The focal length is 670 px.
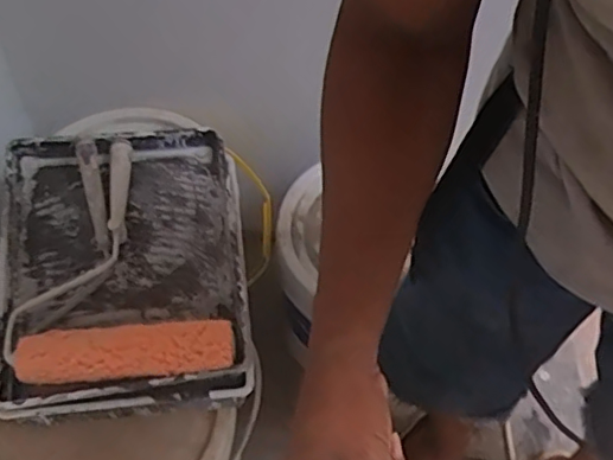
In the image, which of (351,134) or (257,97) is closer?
(351,134)

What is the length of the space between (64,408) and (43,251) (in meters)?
0.21

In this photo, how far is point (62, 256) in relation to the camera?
82.2cm

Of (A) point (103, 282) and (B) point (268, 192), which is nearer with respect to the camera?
(A) point (103, 282)

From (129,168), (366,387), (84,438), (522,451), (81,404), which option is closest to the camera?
(366,387)

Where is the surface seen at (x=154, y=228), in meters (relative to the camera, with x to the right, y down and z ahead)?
(-0.191, -0.002, 0.843)

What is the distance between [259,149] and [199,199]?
0.430ft

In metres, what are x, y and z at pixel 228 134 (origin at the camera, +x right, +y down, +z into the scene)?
(-0.106, -0.129, 0.909)

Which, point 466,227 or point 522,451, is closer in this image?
point 466,227

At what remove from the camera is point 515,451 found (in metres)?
1.12

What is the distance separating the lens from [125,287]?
0.81 metres

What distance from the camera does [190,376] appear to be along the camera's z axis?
2.336 feet

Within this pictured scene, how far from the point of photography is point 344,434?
414 mm

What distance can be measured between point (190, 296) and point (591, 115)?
556mm

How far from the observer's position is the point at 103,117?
0.96m

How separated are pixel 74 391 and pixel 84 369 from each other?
1.09 inches

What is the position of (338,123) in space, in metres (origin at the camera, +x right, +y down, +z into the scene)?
(0.020, -0.068, 0.433)

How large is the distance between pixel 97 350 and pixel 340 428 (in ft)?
1.19

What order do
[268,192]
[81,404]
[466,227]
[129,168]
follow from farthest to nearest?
[268,192], [129,168], [81,404], [466,227]

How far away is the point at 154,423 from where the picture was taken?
0.79m

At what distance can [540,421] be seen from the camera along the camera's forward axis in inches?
44.61

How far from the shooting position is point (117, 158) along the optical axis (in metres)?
0.87

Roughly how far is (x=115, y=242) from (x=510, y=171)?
19.40 inches
